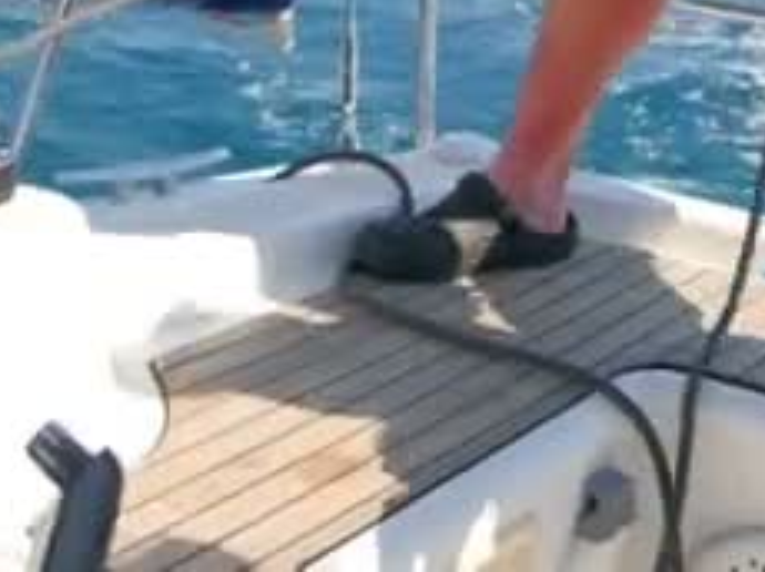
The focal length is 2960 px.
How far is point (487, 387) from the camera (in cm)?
294.2
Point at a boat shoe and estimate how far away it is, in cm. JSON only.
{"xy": [460, 237], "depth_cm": 323.5}
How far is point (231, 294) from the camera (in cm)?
312.5
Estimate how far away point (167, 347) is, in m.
3.04
